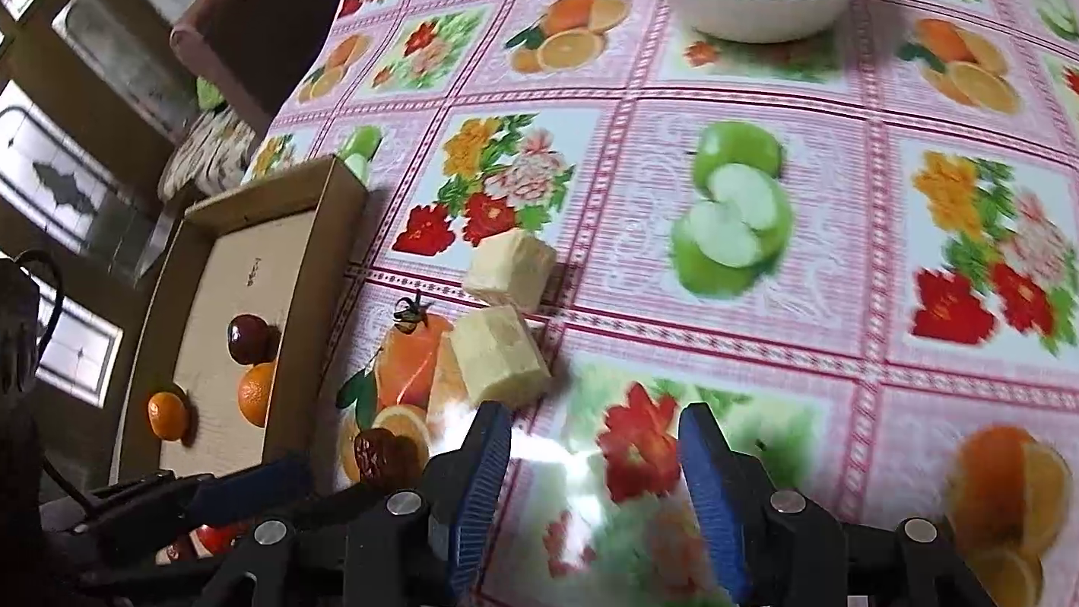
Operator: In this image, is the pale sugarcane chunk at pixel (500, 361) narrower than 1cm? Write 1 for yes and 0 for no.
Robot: 0
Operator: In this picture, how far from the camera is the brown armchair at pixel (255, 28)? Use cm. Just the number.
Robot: 88.2
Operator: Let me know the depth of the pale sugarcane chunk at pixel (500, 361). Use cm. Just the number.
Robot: 16.0
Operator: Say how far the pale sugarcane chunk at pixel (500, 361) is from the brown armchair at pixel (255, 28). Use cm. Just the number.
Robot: 136.7
